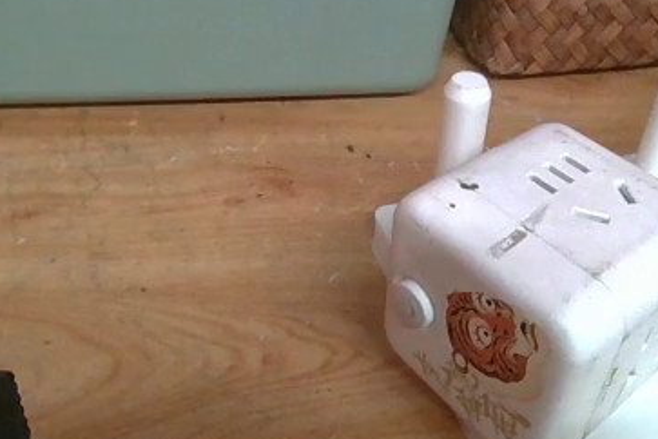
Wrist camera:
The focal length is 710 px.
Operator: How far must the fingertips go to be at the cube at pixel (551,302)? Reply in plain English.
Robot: Distance from the fingertips to the cube at pixel (551,302): 6.0 cm.
